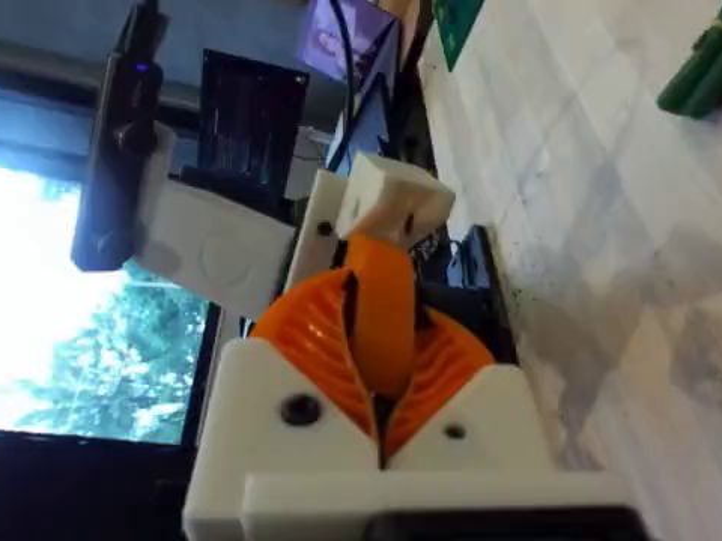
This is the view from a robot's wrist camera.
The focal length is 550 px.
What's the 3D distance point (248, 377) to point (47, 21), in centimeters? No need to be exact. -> about 294cm
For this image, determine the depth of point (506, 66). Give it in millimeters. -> about 537mm
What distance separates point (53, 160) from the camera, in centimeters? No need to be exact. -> about 292cm
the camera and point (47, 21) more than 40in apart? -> yes
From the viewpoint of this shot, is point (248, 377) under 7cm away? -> no
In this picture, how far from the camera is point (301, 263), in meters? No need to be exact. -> about 0.28m
